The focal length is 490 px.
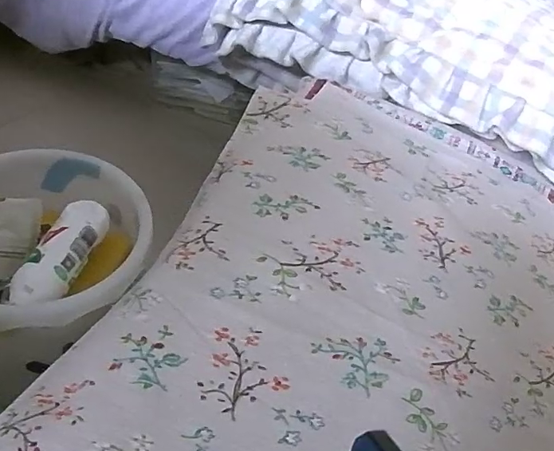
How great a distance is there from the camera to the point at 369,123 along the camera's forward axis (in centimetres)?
53.2

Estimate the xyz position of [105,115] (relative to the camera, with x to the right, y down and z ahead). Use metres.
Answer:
(-0.390, -0.268, 1.090)

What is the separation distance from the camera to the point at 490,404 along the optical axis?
0.940 ft

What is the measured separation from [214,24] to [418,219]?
443mm

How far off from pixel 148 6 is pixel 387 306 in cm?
75.3

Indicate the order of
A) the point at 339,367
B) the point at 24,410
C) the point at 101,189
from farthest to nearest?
the point at 101,189 → the point at 339,367 → the point at 24,410

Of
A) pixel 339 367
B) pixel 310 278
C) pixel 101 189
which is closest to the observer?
pixel 339 367

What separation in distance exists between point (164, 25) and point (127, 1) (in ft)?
0.361

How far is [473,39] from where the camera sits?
543 mm

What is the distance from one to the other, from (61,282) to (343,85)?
40.4cm

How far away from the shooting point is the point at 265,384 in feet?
0.858

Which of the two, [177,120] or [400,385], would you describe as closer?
[400,385]

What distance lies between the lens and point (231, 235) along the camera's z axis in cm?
34.9

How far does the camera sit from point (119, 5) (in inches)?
34.51

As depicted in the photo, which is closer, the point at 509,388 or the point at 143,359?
the point at 143,359

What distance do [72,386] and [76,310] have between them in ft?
0.220

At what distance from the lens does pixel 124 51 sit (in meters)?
1.262

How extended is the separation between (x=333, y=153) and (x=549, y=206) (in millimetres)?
272

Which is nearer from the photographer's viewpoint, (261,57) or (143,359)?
(143,359)

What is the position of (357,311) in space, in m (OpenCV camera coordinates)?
(0.055, 0.055, 0.321)

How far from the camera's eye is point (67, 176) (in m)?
0.413

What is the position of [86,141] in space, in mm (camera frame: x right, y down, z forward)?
(-398, -188, 988)

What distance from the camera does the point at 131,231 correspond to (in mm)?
379
